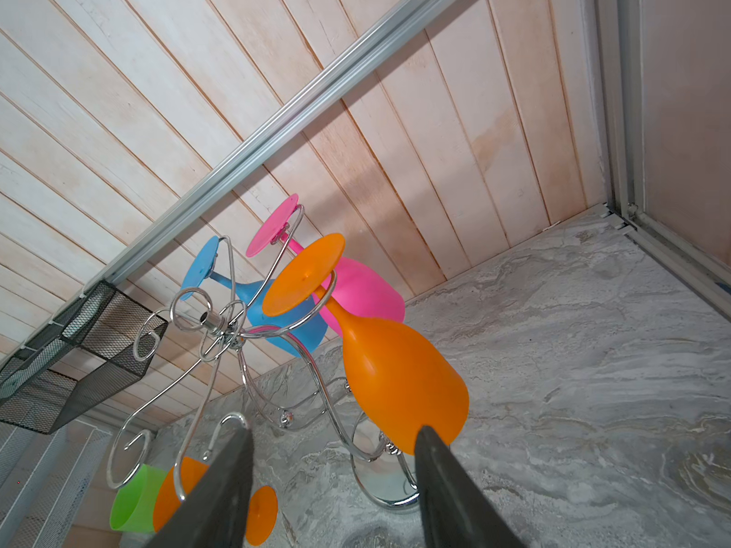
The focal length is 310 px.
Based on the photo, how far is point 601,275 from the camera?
1.477ft

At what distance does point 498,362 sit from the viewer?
0.454m

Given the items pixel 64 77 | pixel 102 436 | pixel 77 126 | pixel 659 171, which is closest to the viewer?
pixel 64 77

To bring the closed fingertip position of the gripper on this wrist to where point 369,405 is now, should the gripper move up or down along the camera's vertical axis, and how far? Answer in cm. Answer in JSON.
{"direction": "down", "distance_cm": 4.4}

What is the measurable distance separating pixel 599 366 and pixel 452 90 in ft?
1.191

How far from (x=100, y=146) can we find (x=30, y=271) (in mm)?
300

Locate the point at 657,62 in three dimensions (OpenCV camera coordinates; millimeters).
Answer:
(311, -214, 365)

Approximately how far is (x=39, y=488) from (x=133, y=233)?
0.541m

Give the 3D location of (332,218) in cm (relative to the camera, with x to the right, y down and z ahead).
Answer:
(-5.8, -8.8, 50.6)

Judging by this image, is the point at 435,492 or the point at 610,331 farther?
the point at 610,331

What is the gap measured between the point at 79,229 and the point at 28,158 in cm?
11.5

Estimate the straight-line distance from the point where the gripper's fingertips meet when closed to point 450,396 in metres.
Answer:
0.176

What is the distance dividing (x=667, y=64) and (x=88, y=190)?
749 millimetres

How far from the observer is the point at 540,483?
358 mm

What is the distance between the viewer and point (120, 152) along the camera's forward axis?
401mm

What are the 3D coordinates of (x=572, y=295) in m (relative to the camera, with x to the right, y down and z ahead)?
(0.281, 0.027, 0.455)

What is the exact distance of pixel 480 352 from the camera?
0.475 metres

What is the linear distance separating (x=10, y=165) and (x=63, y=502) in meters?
0.622

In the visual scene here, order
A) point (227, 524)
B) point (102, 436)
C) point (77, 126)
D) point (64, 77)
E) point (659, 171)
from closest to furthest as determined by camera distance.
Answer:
point (227, 524) → point (64, 77) → point (77, 126) → point (659, 171) → point (102, 436)

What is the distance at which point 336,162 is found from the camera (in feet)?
1.478

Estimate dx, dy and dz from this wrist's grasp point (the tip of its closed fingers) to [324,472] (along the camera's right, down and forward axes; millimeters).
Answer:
(-56, 247, 394)

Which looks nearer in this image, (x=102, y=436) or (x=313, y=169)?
(x=313, y=169)

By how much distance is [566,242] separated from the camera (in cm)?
50.4

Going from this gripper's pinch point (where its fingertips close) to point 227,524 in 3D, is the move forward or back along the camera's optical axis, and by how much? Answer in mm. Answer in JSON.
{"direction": "back", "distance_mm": 24}

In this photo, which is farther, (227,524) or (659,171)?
(659,171)

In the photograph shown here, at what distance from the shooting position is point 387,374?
0.749ft

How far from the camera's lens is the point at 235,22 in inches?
13.12
